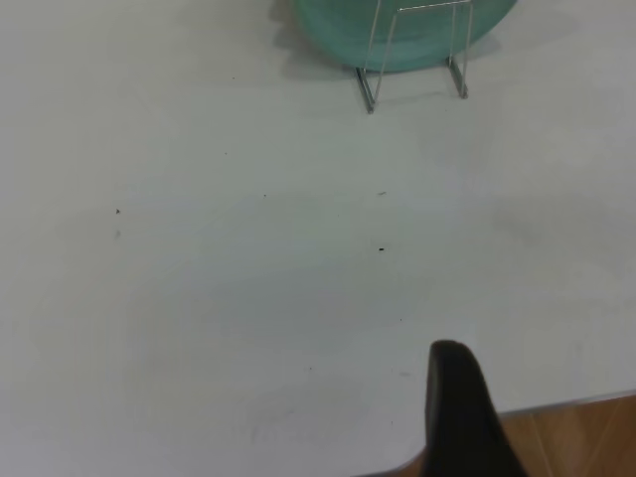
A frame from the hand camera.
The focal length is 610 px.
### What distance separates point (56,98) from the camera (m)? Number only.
0.548

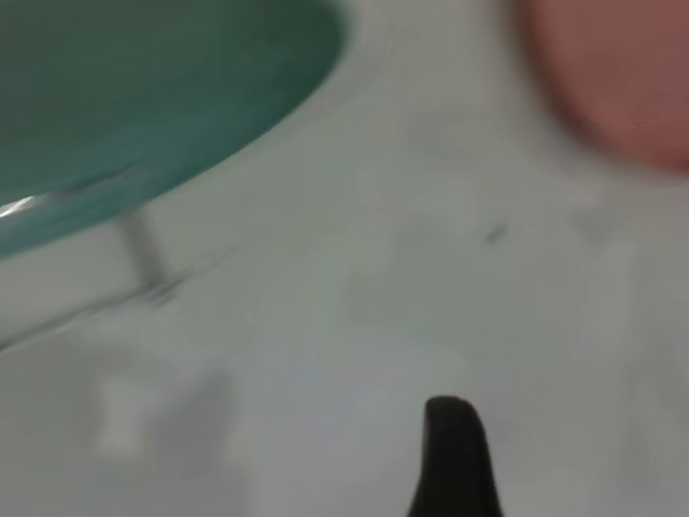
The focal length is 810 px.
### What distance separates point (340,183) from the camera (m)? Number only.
0.396

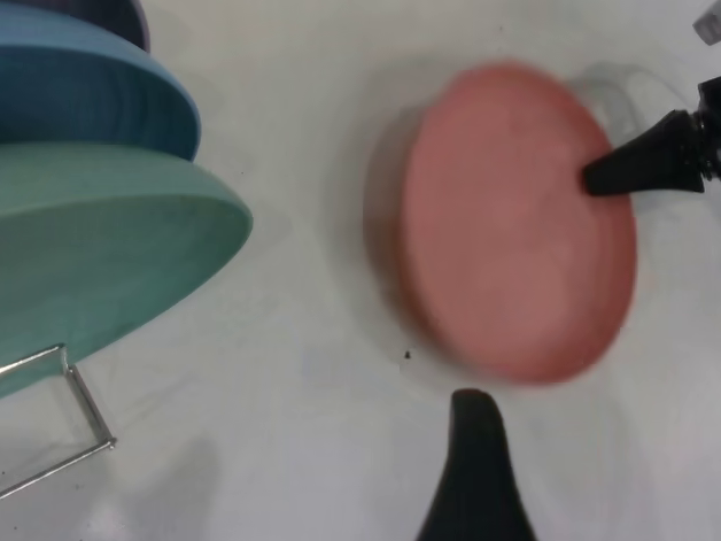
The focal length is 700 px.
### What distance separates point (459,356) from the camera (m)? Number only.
0.410

